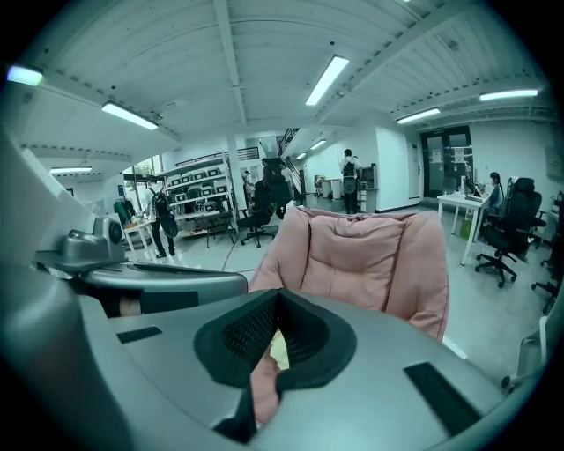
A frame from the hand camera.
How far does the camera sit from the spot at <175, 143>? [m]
2.70 metres.
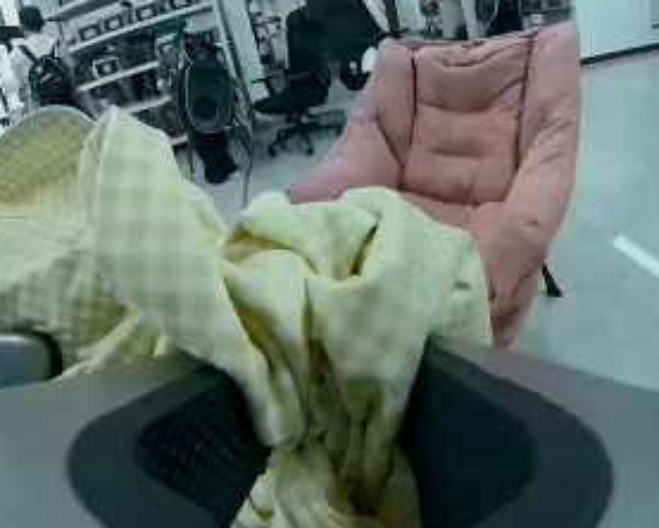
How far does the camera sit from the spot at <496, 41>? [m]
0.85 metres.
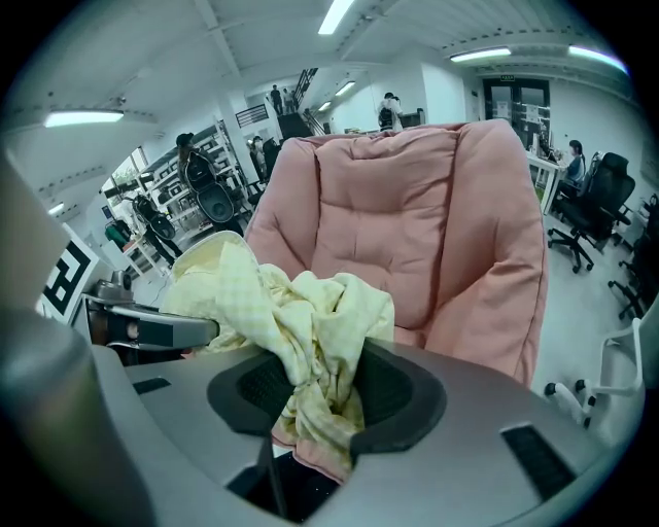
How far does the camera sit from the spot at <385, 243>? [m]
0.37 metres.
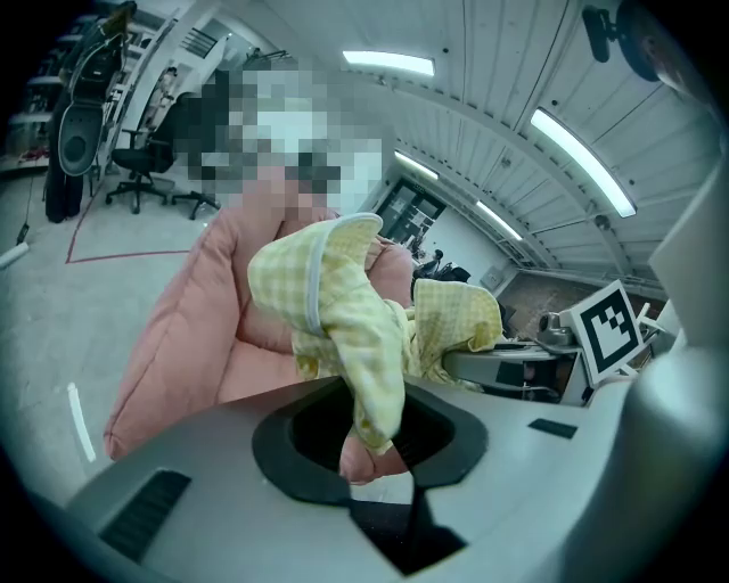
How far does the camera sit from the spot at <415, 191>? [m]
4.56 metres.
